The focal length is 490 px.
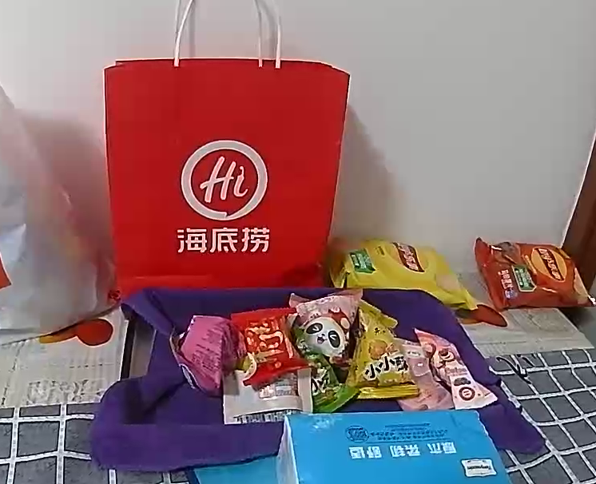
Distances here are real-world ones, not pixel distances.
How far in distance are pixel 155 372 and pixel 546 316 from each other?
53.9 cm

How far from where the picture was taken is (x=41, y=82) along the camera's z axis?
48.3 centimetres

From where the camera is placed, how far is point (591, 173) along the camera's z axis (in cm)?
69.6

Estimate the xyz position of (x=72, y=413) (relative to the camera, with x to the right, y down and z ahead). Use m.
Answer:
(-0.190, 0.136, 0.363)

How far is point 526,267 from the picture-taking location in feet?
2.19

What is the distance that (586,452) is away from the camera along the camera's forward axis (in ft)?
1.28

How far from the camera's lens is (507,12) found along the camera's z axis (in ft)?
1.85

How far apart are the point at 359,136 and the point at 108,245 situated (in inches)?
13.00

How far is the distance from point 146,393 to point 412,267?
36.8cm

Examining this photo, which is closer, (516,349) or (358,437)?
(358,437)

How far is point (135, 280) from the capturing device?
19.95 inches

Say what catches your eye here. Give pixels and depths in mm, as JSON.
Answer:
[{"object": "tissue pack", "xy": [391, 482], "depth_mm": 281}]

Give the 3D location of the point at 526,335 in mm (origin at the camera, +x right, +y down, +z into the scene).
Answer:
(298, 107, 586)

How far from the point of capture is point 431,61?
0.58 meters

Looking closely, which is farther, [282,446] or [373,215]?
[373,215]

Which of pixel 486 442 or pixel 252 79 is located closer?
pixel 486 442

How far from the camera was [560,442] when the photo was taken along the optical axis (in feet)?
1.31

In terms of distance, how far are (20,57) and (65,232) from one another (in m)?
0.22
